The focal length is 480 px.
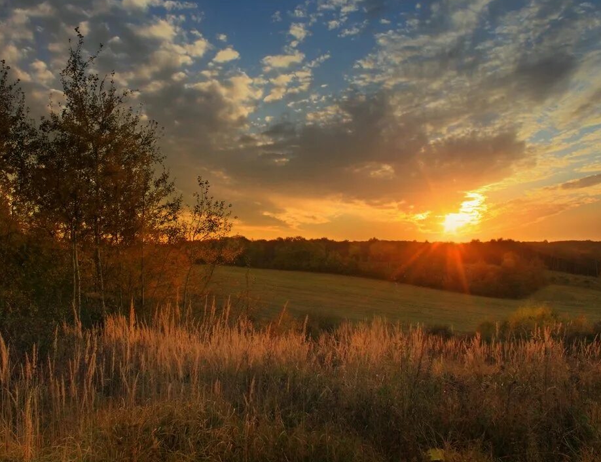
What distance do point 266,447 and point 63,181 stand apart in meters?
12.5

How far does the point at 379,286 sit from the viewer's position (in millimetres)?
51207

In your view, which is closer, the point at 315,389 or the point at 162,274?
the point at 315,389

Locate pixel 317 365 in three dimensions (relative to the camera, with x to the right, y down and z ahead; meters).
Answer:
(0.28, 2.29, 8.09)

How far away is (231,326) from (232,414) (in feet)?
42.2

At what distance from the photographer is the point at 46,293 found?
59.0 feet

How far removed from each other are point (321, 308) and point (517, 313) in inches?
484

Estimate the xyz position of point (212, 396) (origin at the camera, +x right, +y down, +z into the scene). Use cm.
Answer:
(-113, 211, 611)

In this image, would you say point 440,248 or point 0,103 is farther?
point 440,248

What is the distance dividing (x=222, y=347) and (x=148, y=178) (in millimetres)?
10750

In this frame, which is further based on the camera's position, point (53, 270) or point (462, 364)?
point (53, 270)

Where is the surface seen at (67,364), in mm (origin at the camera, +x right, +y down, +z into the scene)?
(-3913, 2235, 8023)

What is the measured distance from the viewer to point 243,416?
5769 millimetres

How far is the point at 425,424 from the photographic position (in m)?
5.47

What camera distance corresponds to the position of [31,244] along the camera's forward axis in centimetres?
1744

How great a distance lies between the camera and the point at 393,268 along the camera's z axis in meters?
54.4

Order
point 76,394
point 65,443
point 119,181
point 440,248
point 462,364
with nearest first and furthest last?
point 65,443, point 76,394, point 462,364, point 119,181, point 440,248

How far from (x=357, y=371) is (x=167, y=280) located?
12.9 m

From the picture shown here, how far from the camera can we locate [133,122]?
1639 cm

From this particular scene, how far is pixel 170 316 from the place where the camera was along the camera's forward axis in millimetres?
17417

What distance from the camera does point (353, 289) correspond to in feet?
159

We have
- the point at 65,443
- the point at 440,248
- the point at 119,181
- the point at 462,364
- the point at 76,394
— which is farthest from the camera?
the point at 440,248

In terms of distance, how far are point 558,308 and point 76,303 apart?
39.9 meters
